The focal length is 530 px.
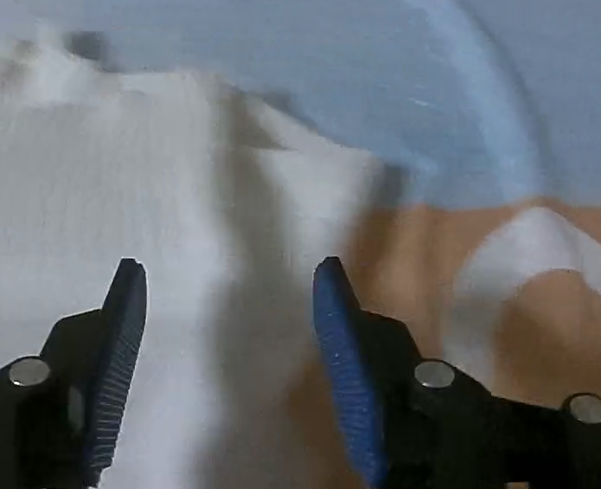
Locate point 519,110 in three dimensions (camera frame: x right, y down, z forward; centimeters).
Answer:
(10.3, -5.7, 22.7)

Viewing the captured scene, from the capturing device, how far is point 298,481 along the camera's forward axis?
14.5cm

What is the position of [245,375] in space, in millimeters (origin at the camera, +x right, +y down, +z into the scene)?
(-16, 40, 157)

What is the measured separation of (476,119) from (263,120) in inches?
3.79

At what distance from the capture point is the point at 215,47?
0.254 meters

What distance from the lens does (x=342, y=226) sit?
0.184 m

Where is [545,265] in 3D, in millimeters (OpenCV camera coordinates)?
(92, 11, 186)

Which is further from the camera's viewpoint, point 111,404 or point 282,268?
point 282,268

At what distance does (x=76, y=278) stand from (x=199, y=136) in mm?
74

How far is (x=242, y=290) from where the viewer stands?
162mm

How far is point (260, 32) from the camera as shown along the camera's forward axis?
260 millimetres

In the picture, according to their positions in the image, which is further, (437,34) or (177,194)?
(437,34)

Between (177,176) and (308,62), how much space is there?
0.320ft

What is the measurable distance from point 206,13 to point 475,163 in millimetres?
166

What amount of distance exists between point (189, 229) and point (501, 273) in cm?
11.1

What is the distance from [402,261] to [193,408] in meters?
0.088

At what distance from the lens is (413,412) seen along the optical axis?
8.0 cm

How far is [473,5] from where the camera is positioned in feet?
0.895

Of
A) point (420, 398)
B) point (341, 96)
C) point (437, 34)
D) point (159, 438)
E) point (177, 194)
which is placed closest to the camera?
point (420, 398)

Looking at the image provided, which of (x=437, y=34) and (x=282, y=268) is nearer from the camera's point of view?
(x=282, y=268)

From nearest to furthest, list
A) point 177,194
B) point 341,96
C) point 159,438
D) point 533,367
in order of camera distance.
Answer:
point 159,438 < point 533,367 < point 177,194 < point 341,96

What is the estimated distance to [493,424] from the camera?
2.94 inches

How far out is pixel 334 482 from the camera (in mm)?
146
